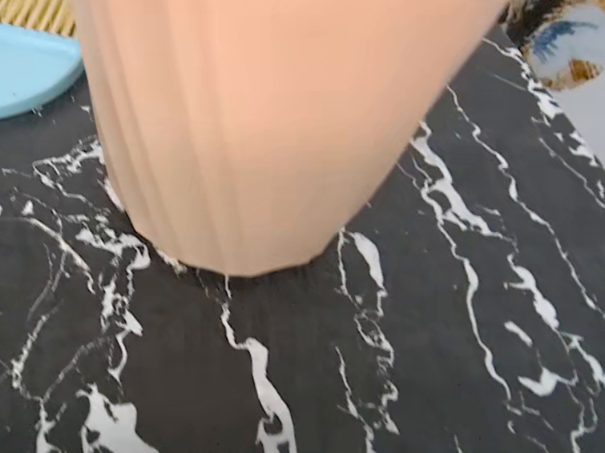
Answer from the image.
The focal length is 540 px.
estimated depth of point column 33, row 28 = 10 inches
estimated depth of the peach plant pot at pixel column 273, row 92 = 5 inches
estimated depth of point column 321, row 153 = 6 inches
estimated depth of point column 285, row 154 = 6 inches
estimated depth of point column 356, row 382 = 8 inches
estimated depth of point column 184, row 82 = 5 inches
